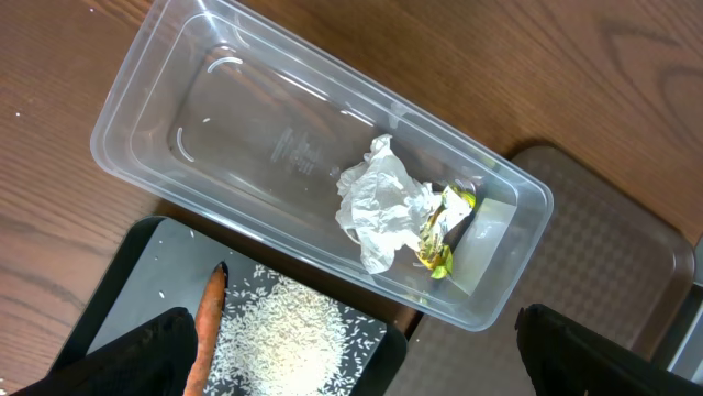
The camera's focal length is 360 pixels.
1. How far away along the pointing direction is the carrot from the gripper fingertips?
172 millimetres
2. How far to the side of the end effector does the carrot lie?
left: 131 millimetres
